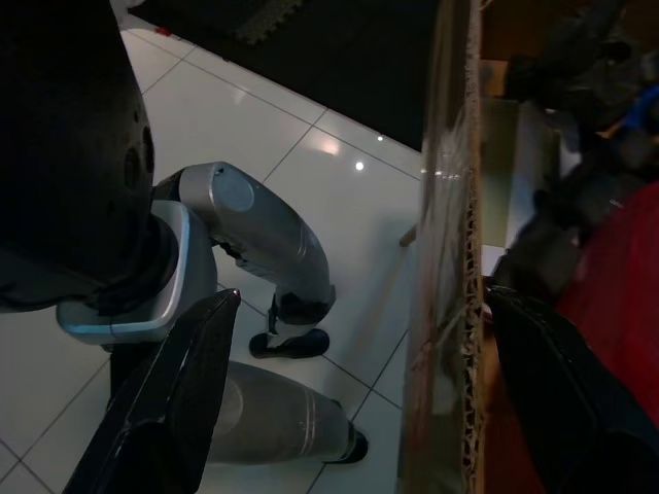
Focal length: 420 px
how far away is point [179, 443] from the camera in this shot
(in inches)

~2.8 in

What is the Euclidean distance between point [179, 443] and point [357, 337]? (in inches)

~34.9 in

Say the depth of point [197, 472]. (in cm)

~7.7 cm

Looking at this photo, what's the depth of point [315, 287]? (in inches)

~23.8 in

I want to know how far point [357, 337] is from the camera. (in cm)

~93.6 cm

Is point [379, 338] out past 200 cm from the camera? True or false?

false

